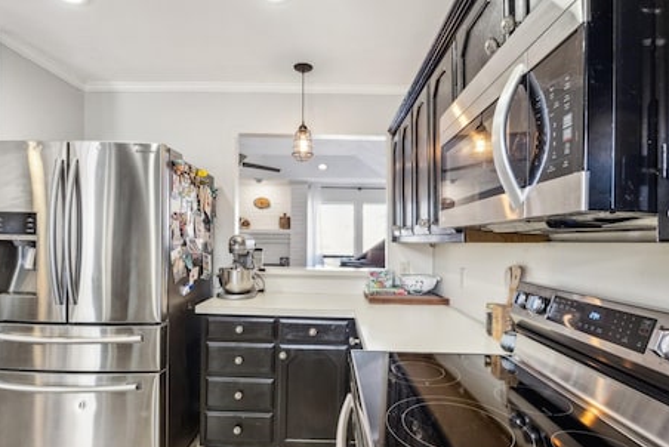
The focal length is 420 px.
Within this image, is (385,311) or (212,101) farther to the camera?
(212,101)

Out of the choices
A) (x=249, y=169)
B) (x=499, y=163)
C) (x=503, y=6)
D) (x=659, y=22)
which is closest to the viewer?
(x=659, y=22)

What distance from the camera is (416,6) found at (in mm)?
2086

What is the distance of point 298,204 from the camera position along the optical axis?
726 centimetres

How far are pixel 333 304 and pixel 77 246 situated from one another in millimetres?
1420

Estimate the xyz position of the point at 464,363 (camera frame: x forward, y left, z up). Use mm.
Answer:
(1352, -430, -467)

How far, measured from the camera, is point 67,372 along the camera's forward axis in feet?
6.52

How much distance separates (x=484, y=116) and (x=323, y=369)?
5.67 ft

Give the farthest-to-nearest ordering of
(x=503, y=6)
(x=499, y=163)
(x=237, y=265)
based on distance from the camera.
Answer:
(x=237, y=265)
(x=503, y=6)
(x=499, y=163)

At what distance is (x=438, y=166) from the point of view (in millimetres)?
1599

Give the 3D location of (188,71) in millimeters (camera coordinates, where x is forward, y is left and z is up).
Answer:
(2846, 973, 999)

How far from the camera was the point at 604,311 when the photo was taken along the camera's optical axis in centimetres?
100

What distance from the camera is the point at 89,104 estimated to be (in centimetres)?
304

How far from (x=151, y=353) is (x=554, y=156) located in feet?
6.52

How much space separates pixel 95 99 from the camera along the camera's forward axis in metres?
3.05

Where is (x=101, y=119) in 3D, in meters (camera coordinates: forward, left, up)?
(3.04, 1.68, 0.74)

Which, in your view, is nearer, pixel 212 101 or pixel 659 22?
pixel 659 22

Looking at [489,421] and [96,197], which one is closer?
[489,421]

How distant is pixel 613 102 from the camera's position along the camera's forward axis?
2.10 ft

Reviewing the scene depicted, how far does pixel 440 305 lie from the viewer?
2541 millimetres

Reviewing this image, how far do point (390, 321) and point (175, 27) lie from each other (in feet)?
6.23

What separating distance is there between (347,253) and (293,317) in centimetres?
514

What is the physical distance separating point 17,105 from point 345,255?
18.2 feet
